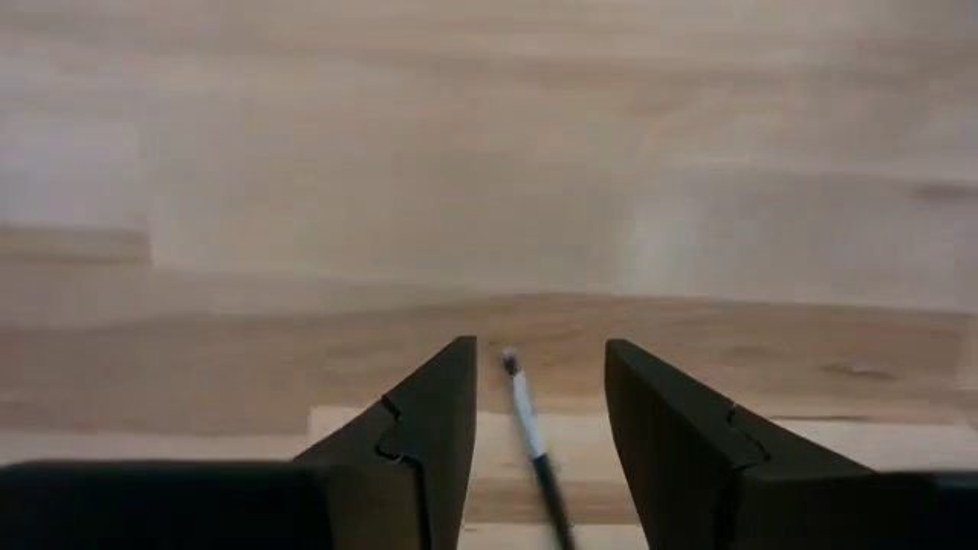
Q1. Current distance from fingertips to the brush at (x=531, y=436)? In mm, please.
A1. About 86 millimetres.

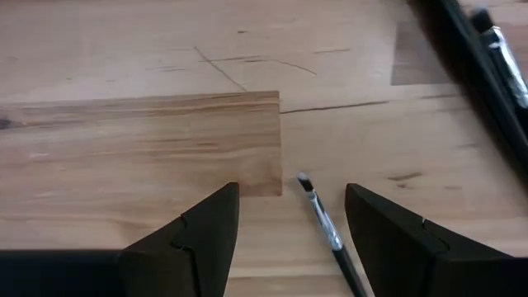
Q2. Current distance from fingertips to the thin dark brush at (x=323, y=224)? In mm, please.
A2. About 31 millimetres.

